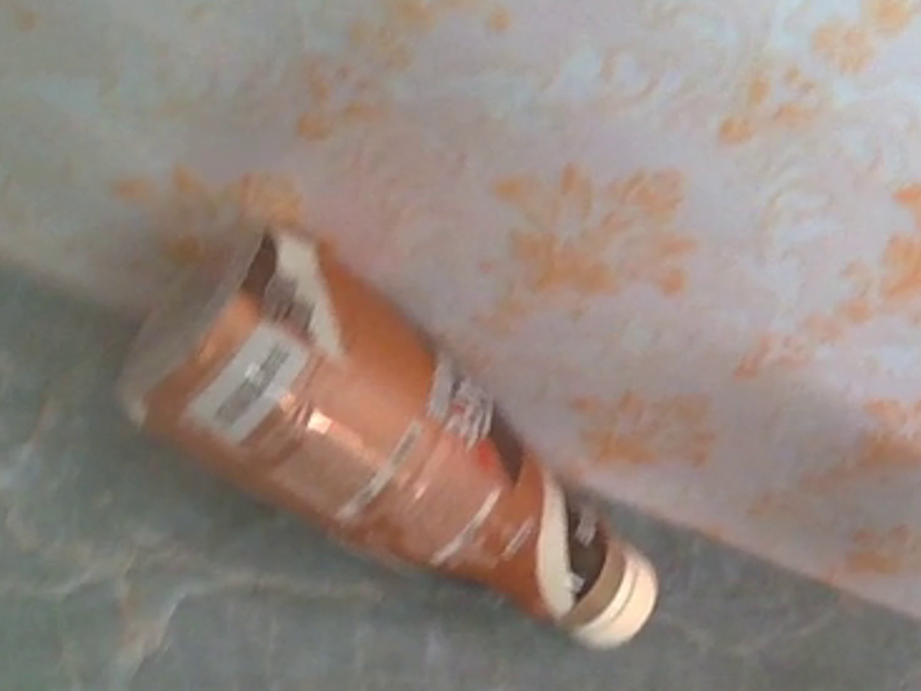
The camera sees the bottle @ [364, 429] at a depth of 0.232 m.
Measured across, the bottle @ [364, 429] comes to 0.052 m.
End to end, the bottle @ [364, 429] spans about 0.162 m.
